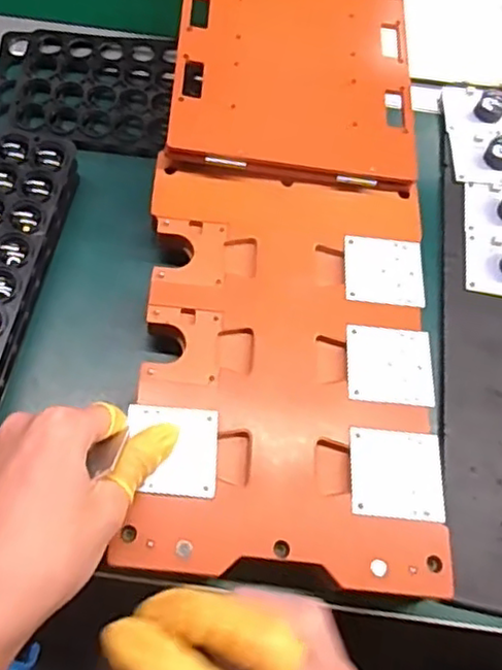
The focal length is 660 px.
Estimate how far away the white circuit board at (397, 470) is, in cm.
34.6
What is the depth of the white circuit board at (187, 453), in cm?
34.6
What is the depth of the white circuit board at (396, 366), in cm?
37.3
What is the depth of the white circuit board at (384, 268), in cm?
40.3
